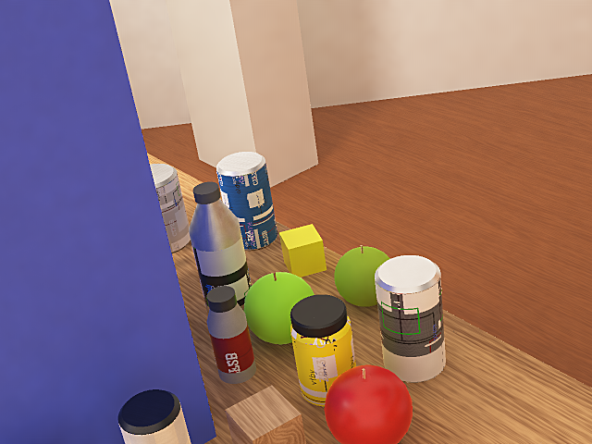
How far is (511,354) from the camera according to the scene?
0.92m

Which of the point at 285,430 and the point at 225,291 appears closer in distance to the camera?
the point at 285,430

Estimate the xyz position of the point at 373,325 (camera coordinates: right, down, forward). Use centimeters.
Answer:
(8.9, 11.9, 99.2)

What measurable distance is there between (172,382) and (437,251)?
5.942 ft

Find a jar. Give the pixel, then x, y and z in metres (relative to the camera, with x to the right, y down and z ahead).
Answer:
(321,344), at (0.025, 0.120, 0.836)

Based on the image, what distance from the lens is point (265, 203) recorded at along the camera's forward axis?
114.0 centimetres

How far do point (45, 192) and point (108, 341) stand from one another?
15.6cm

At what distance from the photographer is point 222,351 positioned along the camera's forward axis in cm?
91.4

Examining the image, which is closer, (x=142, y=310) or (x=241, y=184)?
(x=142, y=310)

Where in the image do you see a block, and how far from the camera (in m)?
[302,251], 1.079 m

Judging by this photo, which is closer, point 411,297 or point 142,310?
point 142,310

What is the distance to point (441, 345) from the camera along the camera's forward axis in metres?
0.89

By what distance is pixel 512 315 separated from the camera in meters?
2.23

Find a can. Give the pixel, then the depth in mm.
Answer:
[249, 197], 1122 mm

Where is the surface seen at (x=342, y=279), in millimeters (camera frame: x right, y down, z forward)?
(54, 67, 996)

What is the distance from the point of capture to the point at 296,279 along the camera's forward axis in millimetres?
965

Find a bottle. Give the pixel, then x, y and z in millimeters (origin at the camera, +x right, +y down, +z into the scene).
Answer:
(229, 336), at (-70, 120, 902)

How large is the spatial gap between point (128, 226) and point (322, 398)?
286mm

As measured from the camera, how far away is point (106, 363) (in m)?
0.76

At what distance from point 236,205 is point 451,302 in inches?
51.44

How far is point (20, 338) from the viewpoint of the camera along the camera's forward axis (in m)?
0.70
